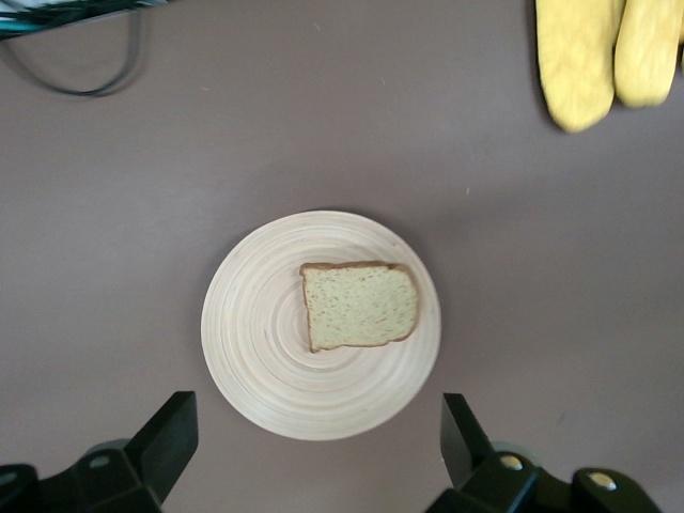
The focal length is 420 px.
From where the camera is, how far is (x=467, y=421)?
0.127 meters

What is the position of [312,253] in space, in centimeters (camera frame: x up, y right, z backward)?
(0.9, -4.2, -53.3)

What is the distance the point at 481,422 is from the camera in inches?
23.80

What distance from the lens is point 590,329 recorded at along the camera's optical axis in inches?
23.58

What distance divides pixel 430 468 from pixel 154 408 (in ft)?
1.312

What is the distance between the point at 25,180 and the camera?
0.488 metres

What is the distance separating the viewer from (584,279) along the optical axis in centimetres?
58.6

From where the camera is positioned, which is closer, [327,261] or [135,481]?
[135,481]

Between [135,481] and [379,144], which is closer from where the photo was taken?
[135,481]

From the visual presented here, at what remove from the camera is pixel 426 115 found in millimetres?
529

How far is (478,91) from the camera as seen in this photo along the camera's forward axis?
1.744 feet

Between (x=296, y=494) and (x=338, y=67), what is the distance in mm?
583

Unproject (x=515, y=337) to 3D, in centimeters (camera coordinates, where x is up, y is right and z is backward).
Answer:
(-10.9, 24.3, -58.9)

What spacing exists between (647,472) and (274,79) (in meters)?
0.802

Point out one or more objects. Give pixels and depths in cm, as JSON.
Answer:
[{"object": "toast", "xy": [358, 306], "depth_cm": 52.4}]

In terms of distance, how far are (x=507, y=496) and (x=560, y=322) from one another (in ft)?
1.875

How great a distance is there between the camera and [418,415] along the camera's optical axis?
23.38 inches

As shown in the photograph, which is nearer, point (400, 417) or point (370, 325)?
point (370, 325)
